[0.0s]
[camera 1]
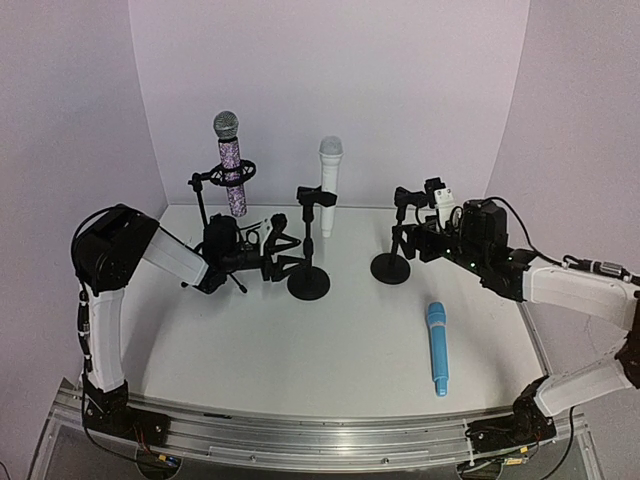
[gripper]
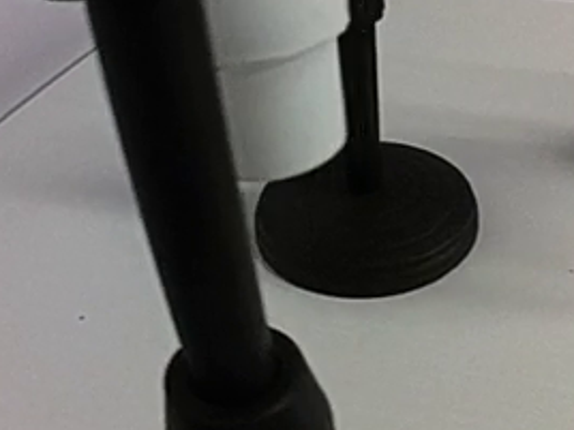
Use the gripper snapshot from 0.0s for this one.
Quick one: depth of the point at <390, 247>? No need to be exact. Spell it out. Thirty-two centimetres
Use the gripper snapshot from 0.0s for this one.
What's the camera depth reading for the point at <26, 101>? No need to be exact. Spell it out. Fifty-three centimetres
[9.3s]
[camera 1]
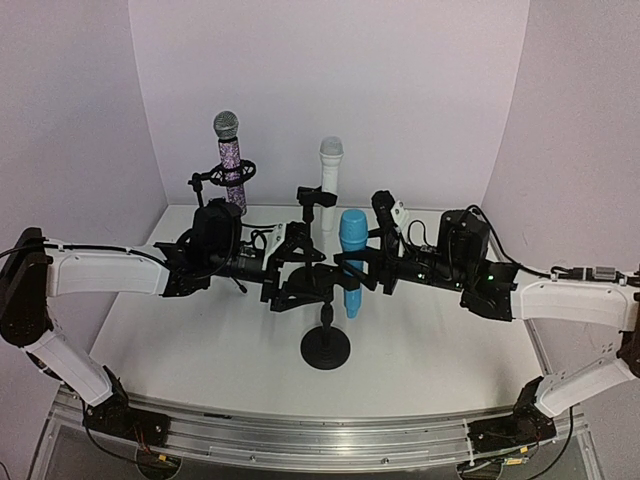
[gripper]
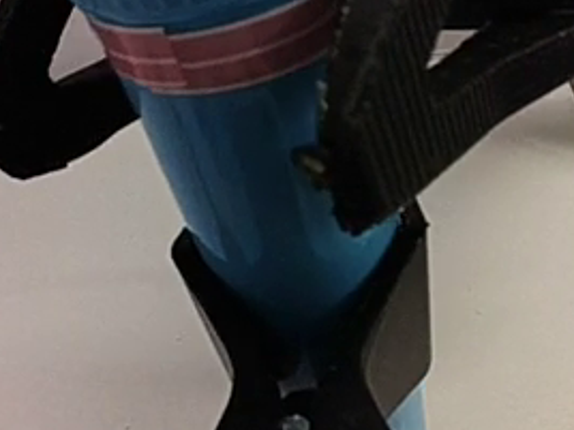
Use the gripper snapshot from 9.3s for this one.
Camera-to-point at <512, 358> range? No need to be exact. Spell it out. Thirty-nine centimetres
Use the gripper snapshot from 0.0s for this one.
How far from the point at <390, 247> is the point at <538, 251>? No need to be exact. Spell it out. Seven centimetres
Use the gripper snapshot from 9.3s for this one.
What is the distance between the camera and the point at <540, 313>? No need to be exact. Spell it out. Forty centimetres
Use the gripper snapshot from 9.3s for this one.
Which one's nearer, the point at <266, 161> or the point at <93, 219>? The point at <266, 161>
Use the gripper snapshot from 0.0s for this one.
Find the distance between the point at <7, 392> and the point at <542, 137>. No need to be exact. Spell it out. Thirty-two centimetres
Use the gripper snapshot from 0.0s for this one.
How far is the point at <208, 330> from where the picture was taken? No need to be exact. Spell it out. Eight centimetres
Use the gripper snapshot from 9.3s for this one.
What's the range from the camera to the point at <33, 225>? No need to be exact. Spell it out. Fifty-five centimetres
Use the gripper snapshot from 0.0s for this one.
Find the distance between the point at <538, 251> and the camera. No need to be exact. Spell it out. Thirty-three centimetres
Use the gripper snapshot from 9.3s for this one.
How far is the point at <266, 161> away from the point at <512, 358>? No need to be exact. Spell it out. Thirty-three centimetres
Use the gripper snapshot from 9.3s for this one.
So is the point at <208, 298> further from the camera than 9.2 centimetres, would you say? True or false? True
